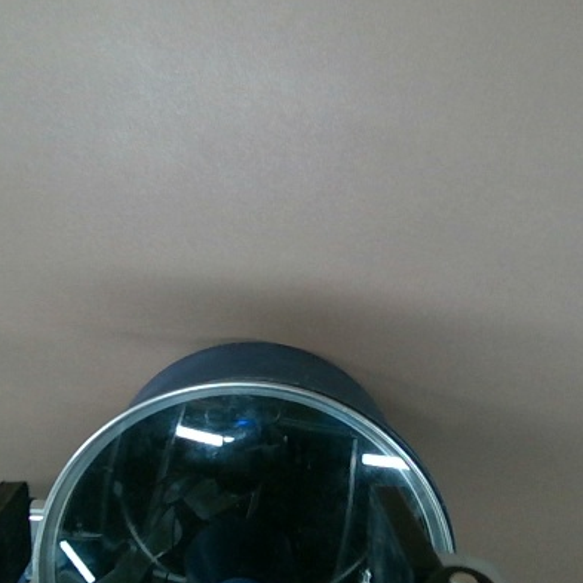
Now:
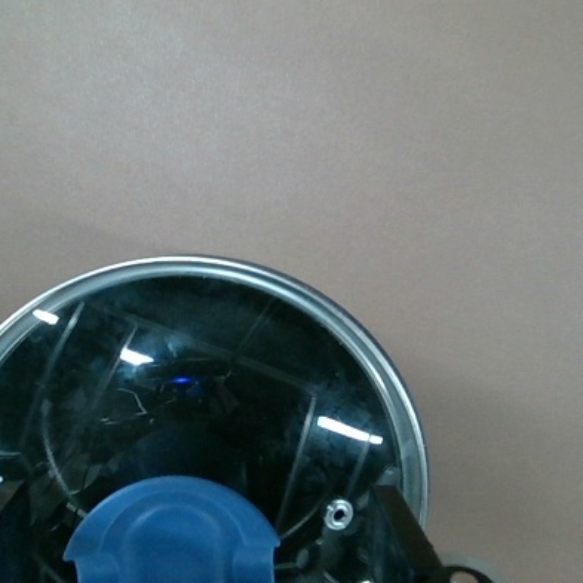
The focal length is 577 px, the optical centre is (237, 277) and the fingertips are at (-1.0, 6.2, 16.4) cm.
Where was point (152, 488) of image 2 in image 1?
out of view
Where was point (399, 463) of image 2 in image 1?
[418, 510]
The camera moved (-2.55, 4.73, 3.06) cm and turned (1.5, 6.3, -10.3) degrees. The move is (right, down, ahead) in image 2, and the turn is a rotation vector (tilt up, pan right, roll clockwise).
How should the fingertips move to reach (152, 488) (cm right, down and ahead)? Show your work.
Match in image 1: out of view, so can't triangulate
Depth ≈ 15.0 cm
Right of the camera = (x − centre x) × depth / focal length = (152 − 237) × 15.0 / 577 = -2.2 cm
Down from the camera = (y − centre y) × depth / focal length = (488 − 277) × 15.0 / 577 = 5.5 cm
From the fingertips = (right, down, depth) − fingertips = (-2.2, 5.5, 15.0) − (-1.0, 6.2, 16.4) = (-1.2, -0.7, -1.4) cm
Between the fingers? yes
